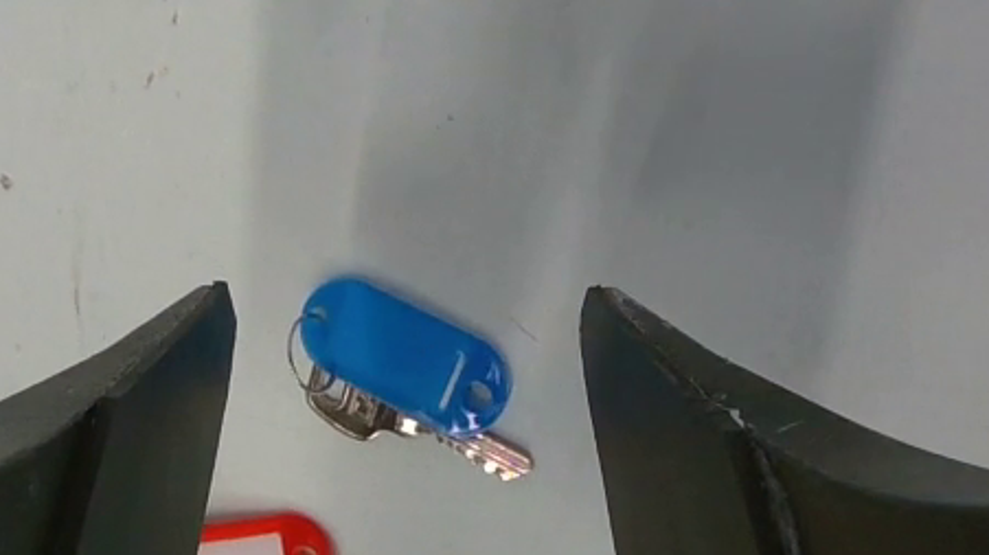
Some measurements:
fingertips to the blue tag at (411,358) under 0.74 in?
No
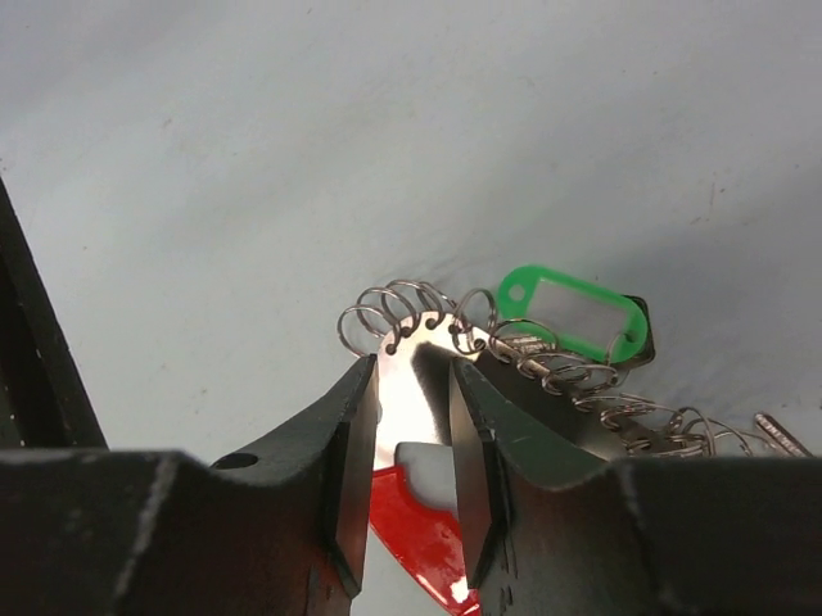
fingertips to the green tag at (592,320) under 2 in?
No
